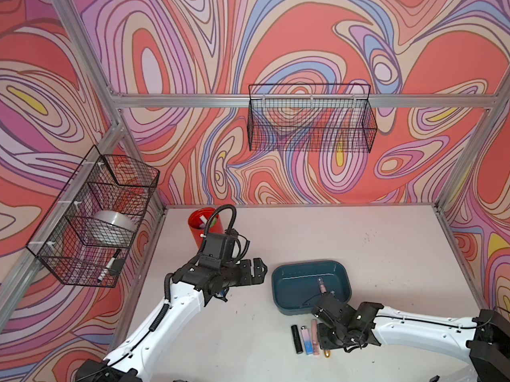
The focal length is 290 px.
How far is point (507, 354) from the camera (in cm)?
46.8
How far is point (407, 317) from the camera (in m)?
0.548
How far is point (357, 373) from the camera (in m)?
0.822
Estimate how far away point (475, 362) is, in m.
0.431
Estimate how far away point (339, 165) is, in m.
1.129
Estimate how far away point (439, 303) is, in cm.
94.9
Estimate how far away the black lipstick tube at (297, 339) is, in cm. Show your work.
Physical span ≈ 8.7 cm
Edges: (293, 324), (301, 354)
Apparent span = √((301 − 293)² + (354 − 324)²) = 31 px
Depth = focal length × physical span / apparent span = 290 × 8.7 / 31 = 81.4 cm
